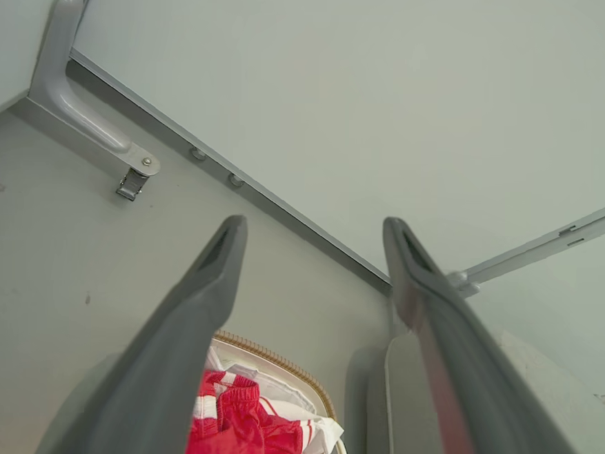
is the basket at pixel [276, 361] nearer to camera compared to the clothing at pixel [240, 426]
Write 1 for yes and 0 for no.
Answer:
0
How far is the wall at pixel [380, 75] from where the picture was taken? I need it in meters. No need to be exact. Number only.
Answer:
0.52
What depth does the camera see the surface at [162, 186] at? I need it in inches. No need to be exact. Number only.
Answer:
25
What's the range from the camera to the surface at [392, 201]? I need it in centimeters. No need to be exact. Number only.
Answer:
71
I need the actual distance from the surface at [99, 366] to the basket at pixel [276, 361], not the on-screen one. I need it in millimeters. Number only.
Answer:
232
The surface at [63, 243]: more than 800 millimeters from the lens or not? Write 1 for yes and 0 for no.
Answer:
0
